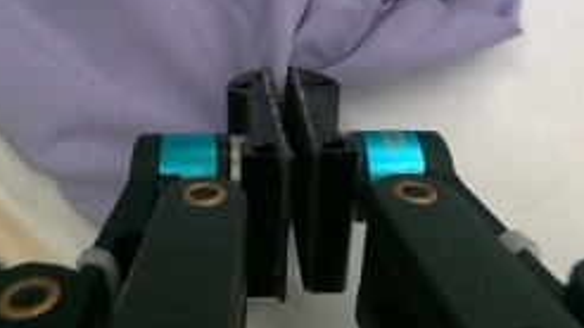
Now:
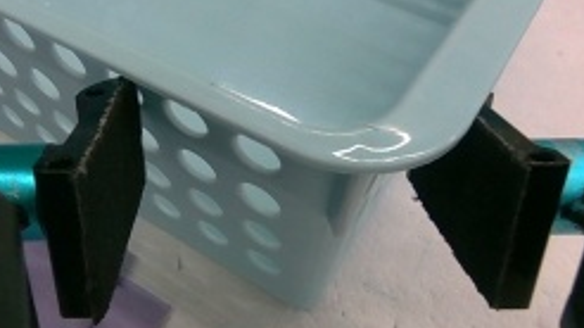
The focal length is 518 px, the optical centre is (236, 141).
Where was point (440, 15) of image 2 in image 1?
out of view
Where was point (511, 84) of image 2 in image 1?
out of view
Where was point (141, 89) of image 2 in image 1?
on the gripper
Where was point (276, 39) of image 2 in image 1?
out of view
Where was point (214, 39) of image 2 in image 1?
out of view
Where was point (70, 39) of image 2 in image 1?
out of view
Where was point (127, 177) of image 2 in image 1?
on the gripper
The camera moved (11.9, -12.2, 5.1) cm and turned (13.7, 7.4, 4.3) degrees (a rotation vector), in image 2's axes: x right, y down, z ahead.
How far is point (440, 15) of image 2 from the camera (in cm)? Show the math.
Match in image 1: out of view, so can't triangulate
Depth ~ 21.6 cm
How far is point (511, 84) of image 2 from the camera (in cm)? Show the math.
Match in image 1: out of view, so can't triangulate
Depth ~ 19.3 cm
